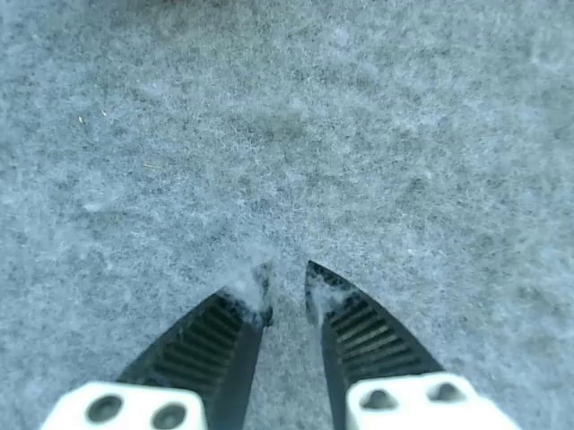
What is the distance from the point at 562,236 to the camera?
0.129 m

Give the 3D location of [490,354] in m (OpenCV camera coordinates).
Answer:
(0.064, 0.044, 0.128)

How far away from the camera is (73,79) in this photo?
14.3 centimetres

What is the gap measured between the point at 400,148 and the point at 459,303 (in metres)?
0.054

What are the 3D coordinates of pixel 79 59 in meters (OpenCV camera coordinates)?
(-0.073, -0.055, 0.144)

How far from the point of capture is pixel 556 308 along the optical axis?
12.8 centimetres

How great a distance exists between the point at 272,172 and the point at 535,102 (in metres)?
0.090

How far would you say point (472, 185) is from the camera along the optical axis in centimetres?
13.2

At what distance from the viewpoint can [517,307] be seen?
0.129m

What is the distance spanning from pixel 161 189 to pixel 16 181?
52 mm

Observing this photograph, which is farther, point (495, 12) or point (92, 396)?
point (495, 12)

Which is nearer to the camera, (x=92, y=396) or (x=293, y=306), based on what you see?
(x=92, y=396)

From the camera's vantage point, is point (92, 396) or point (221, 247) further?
point (221, 247)

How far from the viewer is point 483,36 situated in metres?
0.136

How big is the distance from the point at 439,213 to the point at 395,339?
0.052 metres

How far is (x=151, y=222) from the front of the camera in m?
0.138

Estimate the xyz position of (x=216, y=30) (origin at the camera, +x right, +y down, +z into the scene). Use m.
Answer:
(-0.024, -0.064, 0.142)

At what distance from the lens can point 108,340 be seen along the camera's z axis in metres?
0.136

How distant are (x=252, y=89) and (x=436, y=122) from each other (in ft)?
0.206

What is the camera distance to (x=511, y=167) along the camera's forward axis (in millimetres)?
132
